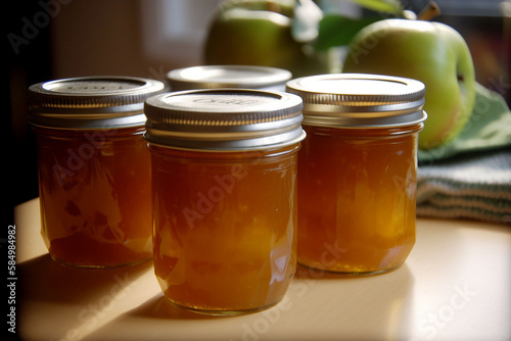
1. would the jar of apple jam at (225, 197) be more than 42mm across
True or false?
True
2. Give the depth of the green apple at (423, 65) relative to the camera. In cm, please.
58
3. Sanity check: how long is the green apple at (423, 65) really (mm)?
83
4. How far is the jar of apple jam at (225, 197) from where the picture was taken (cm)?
42
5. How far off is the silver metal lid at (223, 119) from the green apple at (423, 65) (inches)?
8
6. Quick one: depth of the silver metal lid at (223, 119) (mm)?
411
